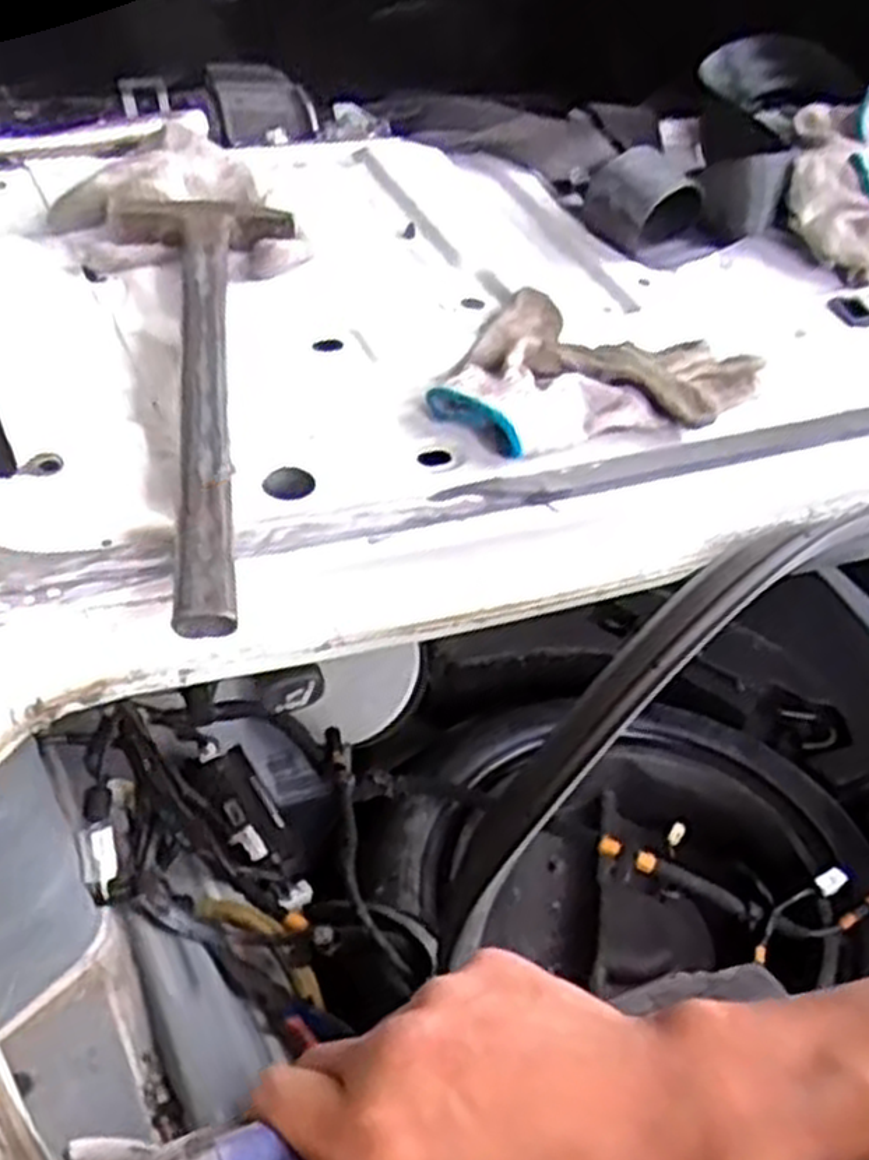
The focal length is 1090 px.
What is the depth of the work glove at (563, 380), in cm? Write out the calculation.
Edges: (480, 325), (741, 404)
Real size: about 14.2 cm
Apparent size = sqrt((741 - 480)^2 + (404 - 325)^2) = 273 px
Depth = focal length * real size / apparent size = 1090 * 14.2 / 273 = 56.7 cm
